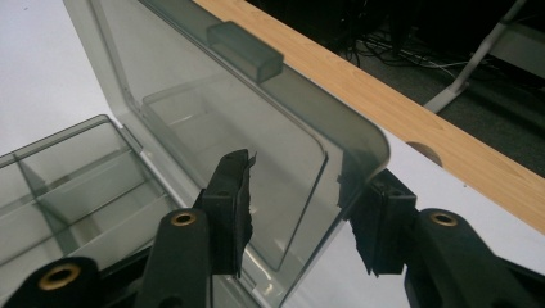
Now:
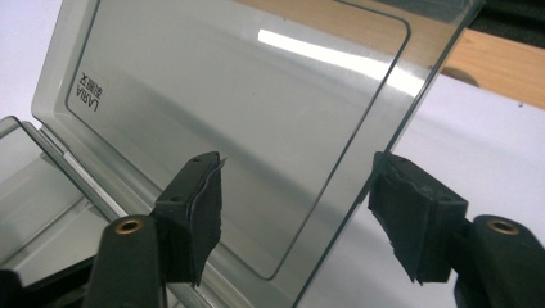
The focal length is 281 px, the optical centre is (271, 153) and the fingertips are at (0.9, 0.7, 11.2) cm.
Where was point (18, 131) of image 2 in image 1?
[105, 125]
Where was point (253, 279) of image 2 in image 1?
[267, 269]
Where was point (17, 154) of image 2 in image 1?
[100, 143]
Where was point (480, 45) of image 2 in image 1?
[448, 133]
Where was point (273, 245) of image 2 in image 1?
[279, 238]
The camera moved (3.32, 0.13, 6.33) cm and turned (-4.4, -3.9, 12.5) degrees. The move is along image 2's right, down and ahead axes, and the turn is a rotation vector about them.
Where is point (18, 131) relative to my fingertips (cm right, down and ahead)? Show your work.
Match in image 1: (105, 125)
Lens distortion: small
Corrected for the turn = (105, 125) rotated by (4.4, 3.9, -12.5) degrees = (125, 138)
Parallax in x = 125 - 18 = 107 px
Pixels from centre = 125 - 271 = -146 px
Depth = (focal length × move right - pixels from centre × move ahead) / parallax = (281 × 3.32 - (-146) × 6.33) / 107 = (932.92 - (-924.18)) / 107 = 1857.1 / 107 = 17.4 cm
Right of the camera ≈ -15.9 cm
Down from the camera ≈ -1.4 cm
Offset = (right, down, depth) - fingertips = (-15.9, -1.4, 17.4) - (0.9, 0.7, 11.2) = (-16.8, -2.1, 6.2) cm
If I closed now, would that point be between the fingertips? no
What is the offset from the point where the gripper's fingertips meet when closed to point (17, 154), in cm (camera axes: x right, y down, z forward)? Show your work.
Match in image 1: (100, 143)
Lens distortion: small
Corrected for the turn = (100, 143) rotated by (4.4, 3.9, -12.5) degrees = (124, 156)
Parallax in x = 124 - 17 = 107 px
Pixels from centre = 124 - 271 = -147 px
Depth = (focal length × move right - pixels from centre × move ahead) / parallax = (281 × 3.32 - (-147) × 6.33) / 107 = (932.92 - (-930.51)) / 107 = 1863.43 / 107 = 17.4 cm
Right of the camera ≈ -16.0 cm
Down from the camera ≈ 0.1 cm
Offset = (right, down, depth) - fingertips = (-16.0, 0.1, 17.4) - (0.9, 0.7, 11.2) = (-16.9, -0.6, 6.2) cm
If I closed now, would that point be between the fingertips? no
